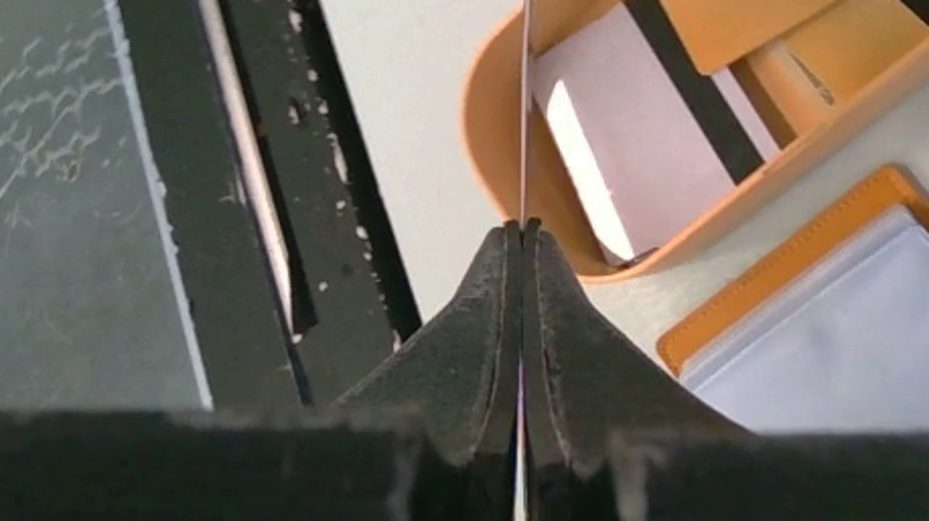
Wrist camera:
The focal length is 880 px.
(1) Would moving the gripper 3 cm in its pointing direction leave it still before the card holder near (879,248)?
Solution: Yes
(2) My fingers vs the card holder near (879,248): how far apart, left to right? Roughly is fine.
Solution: Right 11 cm
